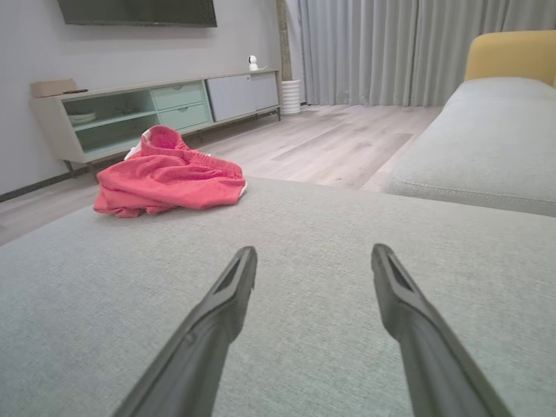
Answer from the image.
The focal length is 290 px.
What's the z-distance of the low TV cabinet seen at <159, 109> from the camera?
A. 343.7 cm
B. 211.1 cm
B
Checking: how far is the surface at <374, 342> from the low TV cabinet seen at <159, 109>?
A. 710.8 cm
B. 225.3 cm
C. 126.9 cm
D. 400.2 cm
B
Would you say the surface at <498, 276> lies more than 9.6 cm from where the camera is?
A. No
B. Yes
B
